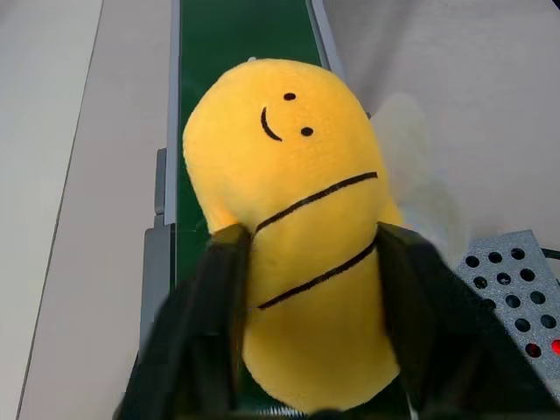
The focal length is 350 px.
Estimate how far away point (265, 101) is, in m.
0.095
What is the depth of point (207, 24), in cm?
20.5
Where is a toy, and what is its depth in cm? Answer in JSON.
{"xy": [284, 159], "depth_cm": 8.8}
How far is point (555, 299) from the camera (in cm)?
13.6
